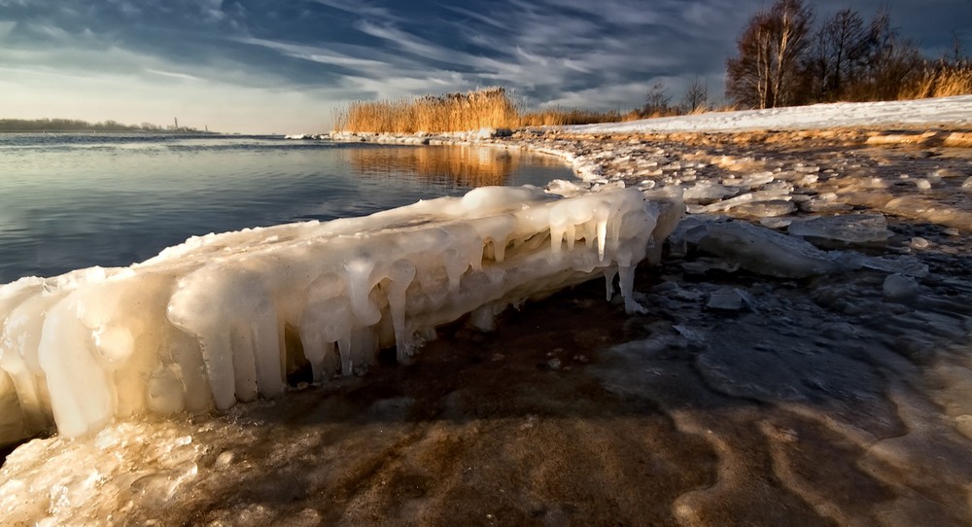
Input: Could you estimate how far the ice chunk at x=765, y=250 is from the camera?
Output: 2.24 m.
